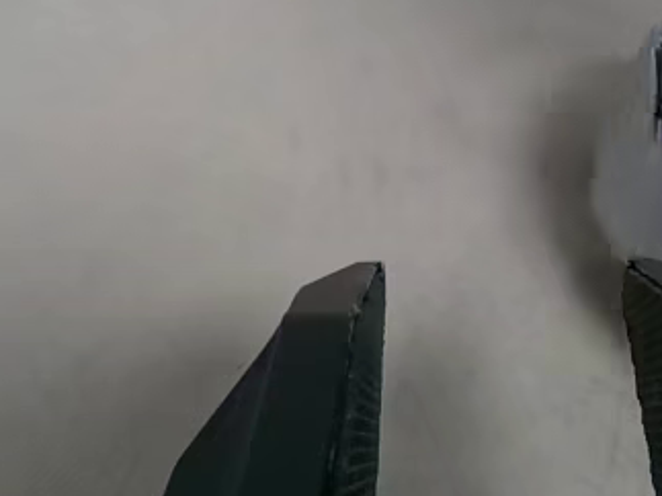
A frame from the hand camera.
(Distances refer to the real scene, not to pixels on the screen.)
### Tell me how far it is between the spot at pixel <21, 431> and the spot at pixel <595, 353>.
Around 3.9 inches

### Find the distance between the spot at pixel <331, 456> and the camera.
Around 2.6 inches

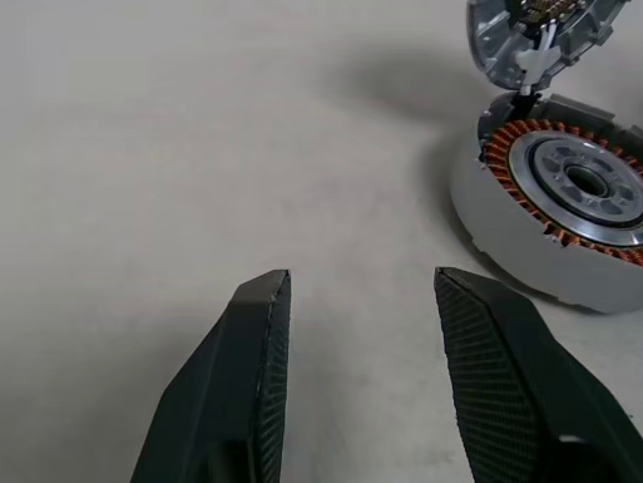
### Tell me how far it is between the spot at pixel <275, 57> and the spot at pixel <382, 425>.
Around 6.1 inches

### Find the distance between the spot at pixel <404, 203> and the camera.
Around 6.6 inches

